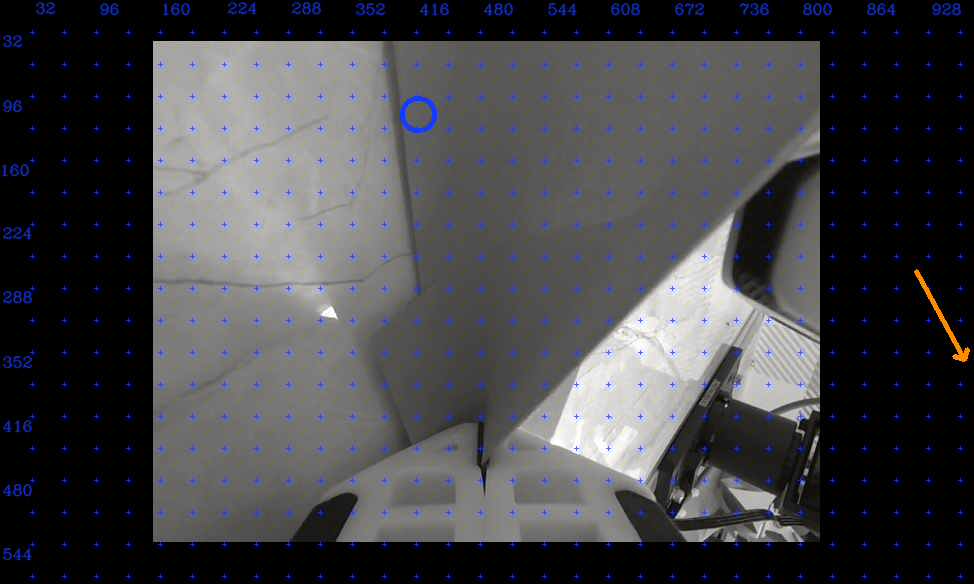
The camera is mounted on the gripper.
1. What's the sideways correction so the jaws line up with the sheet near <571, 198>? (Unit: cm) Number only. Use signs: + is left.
-1.3
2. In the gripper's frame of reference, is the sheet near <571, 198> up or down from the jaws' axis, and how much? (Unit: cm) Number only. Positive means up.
+5.8
